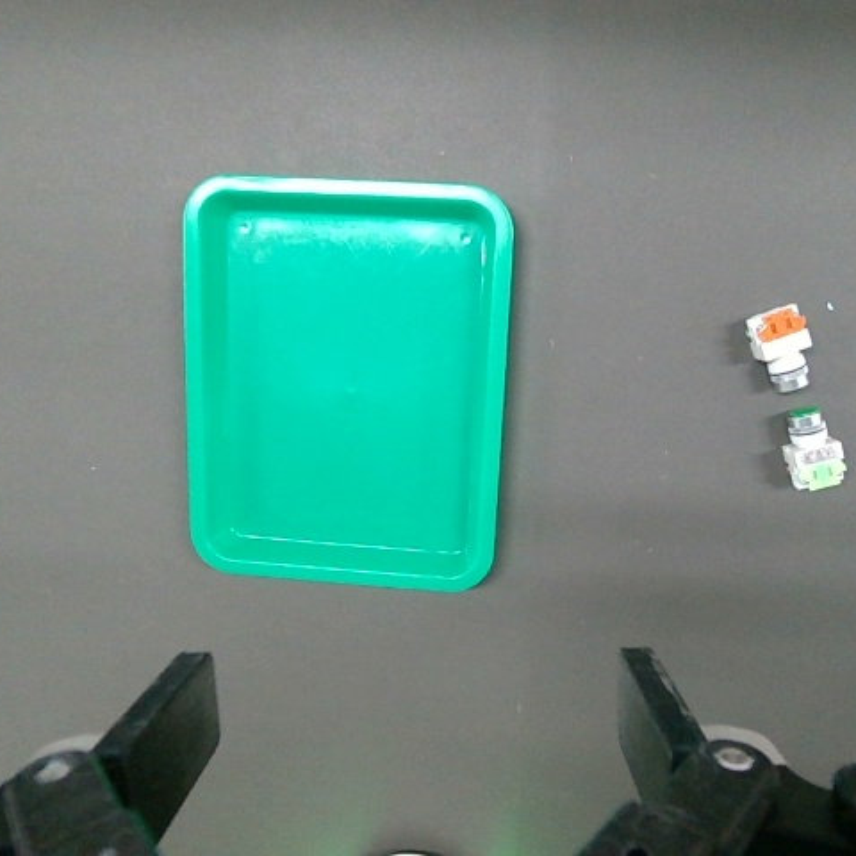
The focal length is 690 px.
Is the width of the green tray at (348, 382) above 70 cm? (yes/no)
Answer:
no
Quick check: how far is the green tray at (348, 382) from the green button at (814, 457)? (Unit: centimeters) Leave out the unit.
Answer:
38.6
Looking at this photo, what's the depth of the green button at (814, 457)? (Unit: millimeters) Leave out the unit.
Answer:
549
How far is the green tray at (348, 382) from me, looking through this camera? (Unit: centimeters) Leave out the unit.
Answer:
59.3
